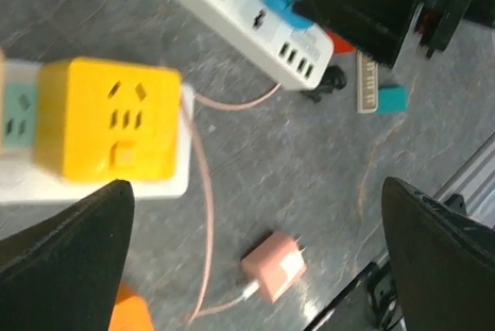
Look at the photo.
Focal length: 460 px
gripper approach distance the long white power strip at column 17, row 182 - 6 centimeters.
sideways offset of the long white power strip at column 17, row 182 from fingertips - Left by 13 centimeters.
